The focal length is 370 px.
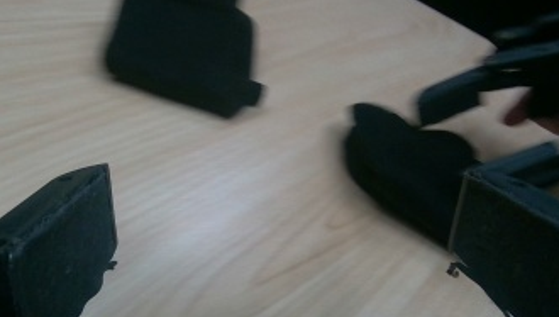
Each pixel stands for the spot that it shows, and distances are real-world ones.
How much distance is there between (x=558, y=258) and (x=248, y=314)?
9.7cm

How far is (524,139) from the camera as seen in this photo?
31.2 centimetres

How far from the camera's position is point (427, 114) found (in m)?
0.219

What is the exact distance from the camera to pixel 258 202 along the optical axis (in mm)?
174

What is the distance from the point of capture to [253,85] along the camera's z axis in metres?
0.217

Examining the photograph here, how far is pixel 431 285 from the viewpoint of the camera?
17.1cm

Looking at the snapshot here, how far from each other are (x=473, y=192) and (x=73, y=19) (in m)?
0.258

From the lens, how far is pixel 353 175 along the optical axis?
211 millimetres

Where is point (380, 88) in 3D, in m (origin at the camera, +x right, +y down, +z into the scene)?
(0.078, -0.054, 0.298)

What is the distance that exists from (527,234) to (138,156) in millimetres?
150

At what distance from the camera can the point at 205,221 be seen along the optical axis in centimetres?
15.6

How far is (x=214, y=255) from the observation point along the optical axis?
0.145 meters

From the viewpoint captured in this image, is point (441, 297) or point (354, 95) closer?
point (441, 297)

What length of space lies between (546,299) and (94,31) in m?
0.262

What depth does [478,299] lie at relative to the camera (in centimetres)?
17.5

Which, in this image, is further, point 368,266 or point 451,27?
point 451,27

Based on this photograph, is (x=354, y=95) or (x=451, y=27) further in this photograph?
(x=451, y=27)

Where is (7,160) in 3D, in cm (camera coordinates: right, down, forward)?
(-11.5, 0.1, 14.4)

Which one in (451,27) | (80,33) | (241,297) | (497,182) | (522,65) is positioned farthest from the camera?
(451,27)

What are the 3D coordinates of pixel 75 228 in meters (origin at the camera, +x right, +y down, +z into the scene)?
(-0.042, 0.014, 0.072)

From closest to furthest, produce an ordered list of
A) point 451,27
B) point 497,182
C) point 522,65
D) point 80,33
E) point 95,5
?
point 497,182, point 522,65, point 80,33, point 95,5, point 451,27

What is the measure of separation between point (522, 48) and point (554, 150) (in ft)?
0.258

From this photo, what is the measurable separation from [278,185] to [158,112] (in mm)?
77
